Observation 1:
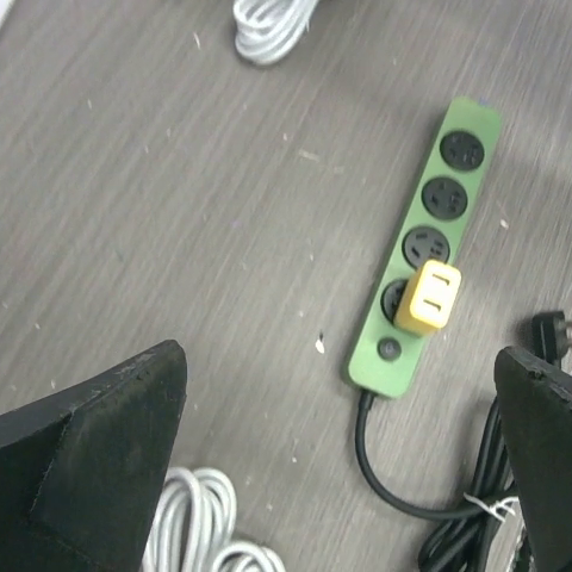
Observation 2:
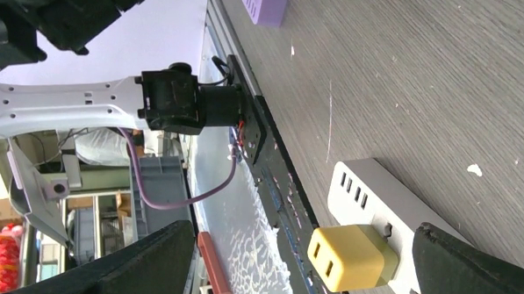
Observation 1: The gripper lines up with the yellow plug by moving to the right.
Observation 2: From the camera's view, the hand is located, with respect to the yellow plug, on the left.
